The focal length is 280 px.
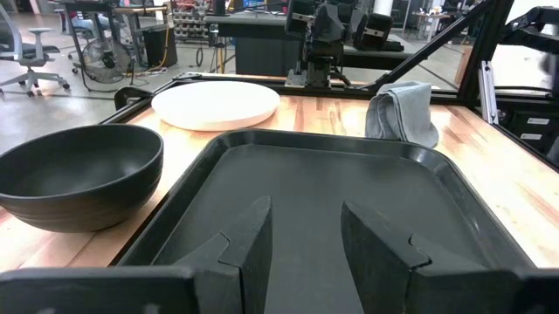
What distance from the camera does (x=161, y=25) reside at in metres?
3.94

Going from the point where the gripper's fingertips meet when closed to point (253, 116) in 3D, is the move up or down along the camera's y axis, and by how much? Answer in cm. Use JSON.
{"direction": "up", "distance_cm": 10.0}

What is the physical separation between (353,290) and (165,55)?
437.1 cm

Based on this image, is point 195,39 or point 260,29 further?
point 195,39

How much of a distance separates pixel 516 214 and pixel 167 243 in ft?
1.33

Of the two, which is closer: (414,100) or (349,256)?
(349,256)

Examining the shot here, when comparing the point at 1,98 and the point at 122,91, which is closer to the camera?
the point at 122,91

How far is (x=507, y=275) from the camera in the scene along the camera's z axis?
0.119ft

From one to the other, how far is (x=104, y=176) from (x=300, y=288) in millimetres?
261

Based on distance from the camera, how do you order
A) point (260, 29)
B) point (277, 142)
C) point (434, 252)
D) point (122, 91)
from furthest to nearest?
point (260, 29)
point (122, 91)
point (277, 142)
point (434, 252)

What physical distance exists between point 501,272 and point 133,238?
30.7 cm

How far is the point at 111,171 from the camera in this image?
0.34 metres

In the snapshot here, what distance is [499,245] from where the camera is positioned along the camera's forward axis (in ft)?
0.90

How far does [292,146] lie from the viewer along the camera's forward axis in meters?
0.46

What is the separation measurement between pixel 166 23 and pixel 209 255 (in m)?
4.59

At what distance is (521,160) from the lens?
0.46m

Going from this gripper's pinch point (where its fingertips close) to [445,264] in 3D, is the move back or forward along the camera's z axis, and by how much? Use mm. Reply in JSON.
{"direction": "back", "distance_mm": 51}

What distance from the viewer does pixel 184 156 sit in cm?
43.1

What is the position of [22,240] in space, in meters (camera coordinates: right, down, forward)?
(-0.258, 0.080, 0.278)

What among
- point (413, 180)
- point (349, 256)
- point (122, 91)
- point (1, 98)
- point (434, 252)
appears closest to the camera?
point (434, 252)

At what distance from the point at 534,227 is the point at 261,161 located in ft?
1.12

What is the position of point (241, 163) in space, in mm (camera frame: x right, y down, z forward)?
(-59, 6, 414)

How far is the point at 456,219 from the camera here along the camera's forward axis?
0.32 m

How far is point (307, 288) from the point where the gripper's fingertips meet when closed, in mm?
166

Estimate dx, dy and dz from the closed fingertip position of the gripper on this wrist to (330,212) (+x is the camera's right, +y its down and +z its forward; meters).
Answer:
(0.047, 0.043, 0.222)

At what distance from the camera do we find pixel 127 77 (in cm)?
366.1

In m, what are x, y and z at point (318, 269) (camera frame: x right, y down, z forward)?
(0.034, 0.102, 0.263)
